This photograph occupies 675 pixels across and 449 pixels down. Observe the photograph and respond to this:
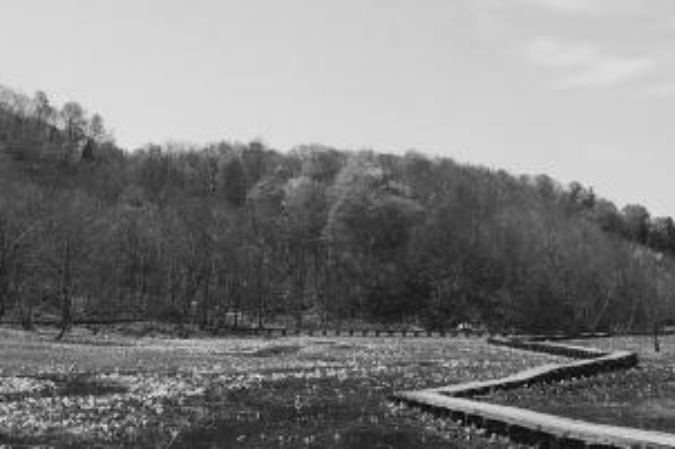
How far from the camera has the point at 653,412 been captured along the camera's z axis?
38.0 metres

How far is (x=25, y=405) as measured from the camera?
31.1 m

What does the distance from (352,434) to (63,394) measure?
12.9 m

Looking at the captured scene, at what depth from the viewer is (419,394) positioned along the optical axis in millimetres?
38834

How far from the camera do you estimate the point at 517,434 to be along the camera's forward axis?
98.2ft

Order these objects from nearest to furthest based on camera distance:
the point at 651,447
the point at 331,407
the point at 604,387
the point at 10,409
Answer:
the point at 651,447 → the point at 10,409 → the point at 331,407 → the point at 604,387

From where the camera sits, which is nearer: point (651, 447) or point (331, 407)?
point (651, 447)

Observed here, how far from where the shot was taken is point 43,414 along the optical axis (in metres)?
29.0

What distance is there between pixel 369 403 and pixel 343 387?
670 cm

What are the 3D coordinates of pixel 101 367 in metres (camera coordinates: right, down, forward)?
(-12.87, 7.81, 51.75)

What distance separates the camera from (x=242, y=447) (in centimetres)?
2475

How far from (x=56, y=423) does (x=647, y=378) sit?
132ft

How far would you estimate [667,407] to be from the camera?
1566 inches

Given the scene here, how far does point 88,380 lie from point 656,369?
39606mm

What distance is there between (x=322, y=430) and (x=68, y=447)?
29.0ft

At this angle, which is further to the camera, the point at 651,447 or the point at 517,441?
the point at 517,441

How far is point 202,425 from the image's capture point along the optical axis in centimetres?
2852

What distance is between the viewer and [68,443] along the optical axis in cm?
2345

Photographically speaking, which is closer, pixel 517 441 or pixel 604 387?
pixel 517 441

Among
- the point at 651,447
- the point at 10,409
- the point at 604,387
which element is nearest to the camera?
the point at 651,447

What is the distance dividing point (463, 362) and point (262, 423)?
4012cm

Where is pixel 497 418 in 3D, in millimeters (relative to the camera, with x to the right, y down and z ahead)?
(5200, 6366, 31768)

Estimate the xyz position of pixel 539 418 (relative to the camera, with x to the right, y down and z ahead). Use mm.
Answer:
(6286, 6076, 30393)
